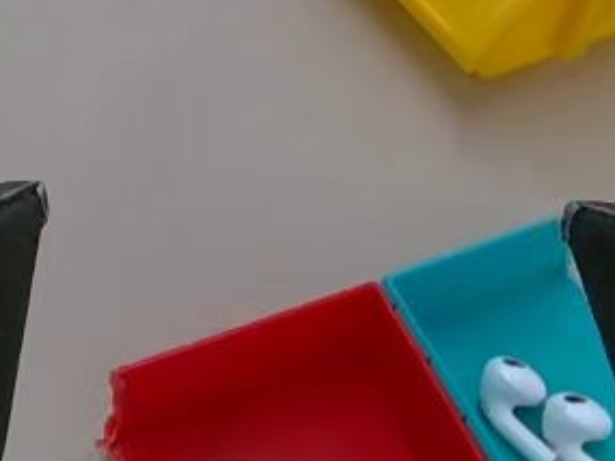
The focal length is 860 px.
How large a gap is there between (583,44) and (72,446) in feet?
0.707

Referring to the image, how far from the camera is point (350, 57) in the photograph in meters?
0.304

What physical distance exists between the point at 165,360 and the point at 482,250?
0.087m

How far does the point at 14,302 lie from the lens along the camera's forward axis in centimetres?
8.7

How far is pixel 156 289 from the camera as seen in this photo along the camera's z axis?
0.772 ft

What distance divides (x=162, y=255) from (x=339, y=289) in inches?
2.01

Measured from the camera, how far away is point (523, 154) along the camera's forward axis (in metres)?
0.288

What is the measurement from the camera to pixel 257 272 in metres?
0.244

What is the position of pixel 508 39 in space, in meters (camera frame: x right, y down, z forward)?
(0.065, -0.063, 0.280)

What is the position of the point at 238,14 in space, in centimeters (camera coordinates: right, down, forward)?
(-2.5, -8.0, 30.9)

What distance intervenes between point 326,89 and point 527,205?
77 mm

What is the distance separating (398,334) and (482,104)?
0.120 meters

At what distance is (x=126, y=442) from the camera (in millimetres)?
209

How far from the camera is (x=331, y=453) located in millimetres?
216

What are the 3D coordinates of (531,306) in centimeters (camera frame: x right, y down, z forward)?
(6.4, 2.1, 25.1)

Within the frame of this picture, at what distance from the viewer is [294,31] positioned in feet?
1.009

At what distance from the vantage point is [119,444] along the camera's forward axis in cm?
20.7
